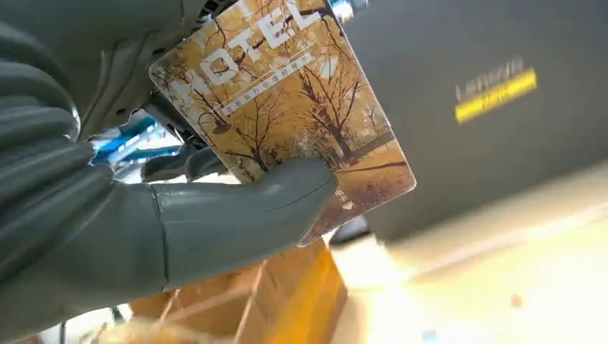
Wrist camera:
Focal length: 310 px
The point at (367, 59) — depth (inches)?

Close to 11.4 inches.

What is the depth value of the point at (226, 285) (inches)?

Estimated at 12.6 inches.

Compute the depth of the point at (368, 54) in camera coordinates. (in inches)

11.3 inches, roughly.

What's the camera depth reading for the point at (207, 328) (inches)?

Looks like 8.6 inches.

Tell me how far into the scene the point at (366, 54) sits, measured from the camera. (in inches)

The point at (366, 54) sits about 11.3 inches away.

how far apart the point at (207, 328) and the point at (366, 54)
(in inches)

The distance is about 10.4 inches.

